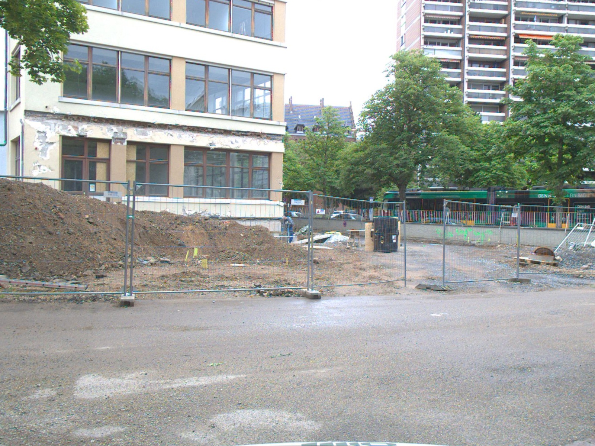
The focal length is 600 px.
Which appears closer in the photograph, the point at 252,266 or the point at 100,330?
the point at 100,330

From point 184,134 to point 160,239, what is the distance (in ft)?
40.1

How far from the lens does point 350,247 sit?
91.2 ft

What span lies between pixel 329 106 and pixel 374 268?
118 feet

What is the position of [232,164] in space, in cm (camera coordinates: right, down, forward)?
(-421, -357, 3881)

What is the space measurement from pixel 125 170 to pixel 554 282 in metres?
20.8

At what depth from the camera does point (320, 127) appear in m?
53.0

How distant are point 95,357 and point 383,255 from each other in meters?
18.0

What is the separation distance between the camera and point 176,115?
30455 millimetres

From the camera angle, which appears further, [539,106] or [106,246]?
[539,106]

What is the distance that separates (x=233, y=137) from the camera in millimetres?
32294

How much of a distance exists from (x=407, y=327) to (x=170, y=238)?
12432 mm

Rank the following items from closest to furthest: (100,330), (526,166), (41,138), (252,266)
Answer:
(100,330), (252,266), (41,138), (526,166)

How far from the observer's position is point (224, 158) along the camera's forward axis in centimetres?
3599

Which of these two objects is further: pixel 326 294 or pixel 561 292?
pixel 561 292

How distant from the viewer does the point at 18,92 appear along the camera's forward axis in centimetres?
2764

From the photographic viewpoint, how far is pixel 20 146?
30.8 metres

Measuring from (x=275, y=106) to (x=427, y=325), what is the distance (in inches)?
1024

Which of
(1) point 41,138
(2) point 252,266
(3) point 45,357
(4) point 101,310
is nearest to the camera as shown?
(3) point 45,357

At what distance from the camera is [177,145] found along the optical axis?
30619 mm

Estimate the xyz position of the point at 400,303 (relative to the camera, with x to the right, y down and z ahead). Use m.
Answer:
(1.92, 1.44, 11.17)

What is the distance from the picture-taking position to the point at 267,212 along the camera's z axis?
33415mm

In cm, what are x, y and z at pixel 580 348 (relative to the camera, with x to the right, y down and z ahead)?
(349, 147, 731)
